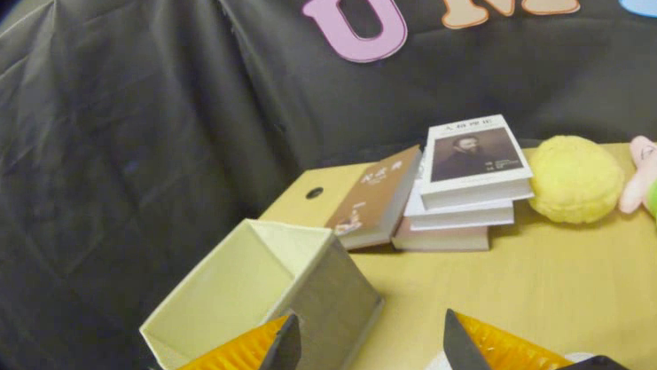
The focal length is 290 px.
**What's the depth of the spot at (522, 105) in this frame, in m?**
approximately 0.617 meters

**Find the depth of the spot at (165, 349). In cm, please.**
approximately 27.8 centimeters

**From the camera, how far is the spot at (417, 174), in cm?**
approximately 54.6 centimeters

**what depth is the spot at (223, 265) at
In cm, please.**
approximately 41.5 centimeters

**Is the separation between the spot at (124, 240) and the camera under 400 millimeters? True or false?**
false

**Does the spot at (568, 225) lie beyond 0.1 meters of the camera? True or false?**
true

